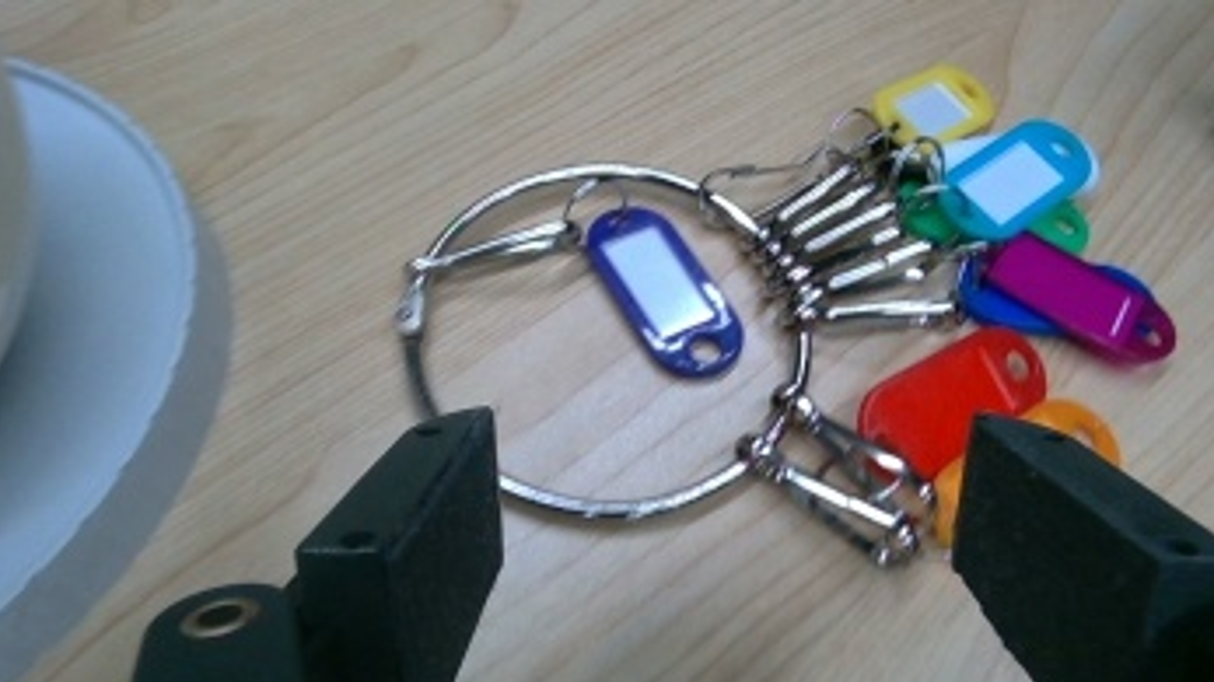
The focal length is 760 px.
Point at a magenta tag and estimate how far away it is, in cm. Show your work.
Location: (1107, 316)
Edge pixels: (993, 254), (1169, 348)
Size in pixels = sqrt((1169 - 993)^2 + (348 - 254)^2) = 200 px
Real size: about 4.3 cm
Distance from the camera = focal length * real size / size in pixels = 760 * 4.3 / 200 = 16.3 cm
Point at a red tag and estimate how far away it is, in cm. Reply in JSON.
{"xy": [981, 375], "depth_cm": 15.5}
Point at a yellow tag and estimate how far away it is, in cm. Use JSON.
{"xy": [932, 103], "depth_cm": 19.6}
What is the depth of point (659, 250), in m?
0.17
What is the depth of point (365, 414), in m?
0.15
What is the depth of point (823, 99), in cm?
20.6
